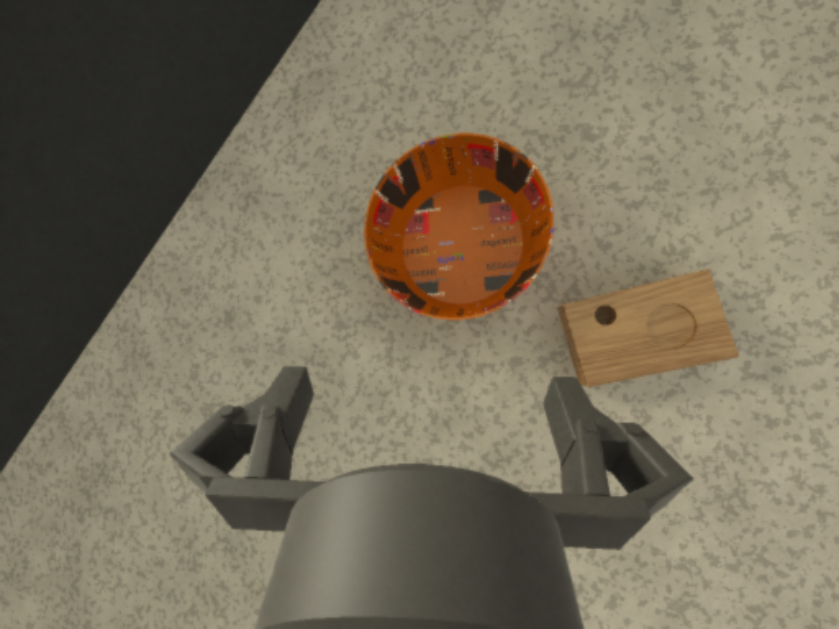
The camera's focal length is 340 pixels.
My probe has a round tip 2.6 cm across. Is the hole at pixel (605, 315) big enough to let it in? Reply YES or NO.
NO
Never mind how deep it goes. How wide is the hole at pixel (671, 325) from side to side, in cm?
3.5
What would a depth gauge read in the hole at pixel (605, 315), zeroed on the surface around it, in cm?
1.8
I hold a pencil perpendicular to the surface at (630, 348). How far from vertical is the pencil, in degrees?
0
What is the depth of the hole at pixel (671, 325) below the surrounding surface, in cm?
0.4
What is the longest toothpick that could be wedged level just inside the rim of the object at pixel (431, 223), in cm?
15.0
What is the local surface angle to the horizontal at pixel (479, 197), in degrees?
1
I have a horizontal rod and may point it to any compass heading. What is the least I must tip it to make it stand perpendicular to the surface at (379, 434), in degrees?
90
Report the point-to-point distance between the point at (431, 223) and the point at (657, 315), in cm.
21.2
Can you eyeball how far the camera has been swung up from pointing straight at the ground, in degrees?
13
